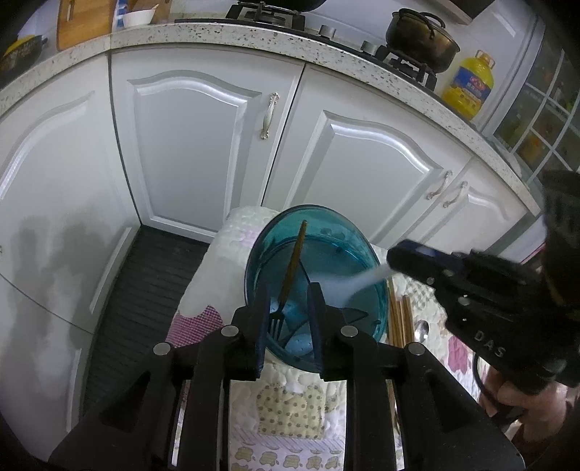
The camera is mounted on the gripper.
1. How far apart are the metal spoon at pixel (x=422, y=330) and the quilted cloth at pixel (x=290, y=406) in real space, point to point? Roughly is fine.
23 centimeters
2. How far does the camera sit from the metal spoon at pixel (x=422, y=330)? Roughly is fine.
28 centimeters
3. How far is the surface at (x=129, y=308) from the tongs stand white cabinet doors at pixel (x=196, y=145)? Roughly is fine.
58 centimeters
